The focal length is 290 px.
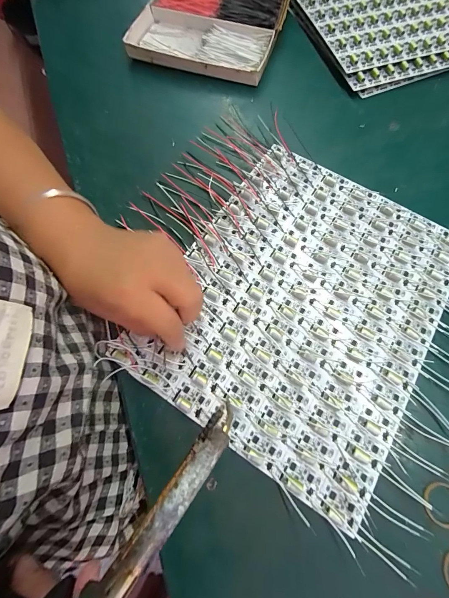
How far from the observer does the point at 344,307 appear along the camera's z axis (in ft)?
0.88

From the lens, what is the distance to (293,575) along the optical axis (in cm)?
22.6

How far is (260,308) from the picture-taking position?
0.28 meters

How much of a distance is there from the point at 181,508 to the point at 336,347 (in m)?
0.16

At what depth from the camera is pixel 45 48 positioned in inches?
14.71

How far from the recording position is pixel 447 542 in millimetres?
219

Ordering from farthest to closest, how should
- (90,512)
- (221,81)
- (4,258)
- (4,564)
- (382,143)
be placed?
(221,81), (382,143), (90,512), (4,564), (4,258)

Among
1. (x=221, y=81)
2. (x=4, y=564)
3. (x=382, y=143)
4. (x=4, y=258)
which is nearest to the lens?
(x=4, y=258)

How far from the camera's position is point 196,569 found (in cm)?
23.4

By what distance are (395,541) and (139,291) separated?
255 mm

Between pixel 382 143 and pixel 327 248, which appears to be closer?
pixel 327 248

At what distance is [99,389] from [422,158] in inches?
16.61

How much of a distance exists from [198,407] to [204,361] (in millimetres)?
37

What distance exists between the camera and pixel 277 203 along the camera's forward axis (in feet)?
0.98

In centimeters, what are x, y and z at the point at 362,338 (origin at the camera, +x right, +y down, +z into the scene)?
(12.7, 3.4, 25.8)

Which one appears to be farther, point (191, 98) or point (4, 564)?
point (191, 98)

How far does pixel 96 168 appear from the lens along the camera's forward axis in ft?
1.09

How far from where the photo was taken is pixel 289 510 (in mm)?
239

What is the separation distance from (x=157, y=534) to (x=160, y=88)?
1.471 feet

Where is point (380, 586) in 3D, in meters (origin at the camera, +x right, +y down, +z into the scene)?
(0.111, 0.196, 0.217)

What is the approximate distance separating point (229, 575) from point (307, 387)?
136 millimetres

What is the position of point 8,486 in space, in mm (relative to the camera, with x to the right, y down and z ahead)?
(-113, 97, 188)

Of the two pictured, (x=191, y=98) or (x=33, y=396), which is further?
(x=191, y=98)
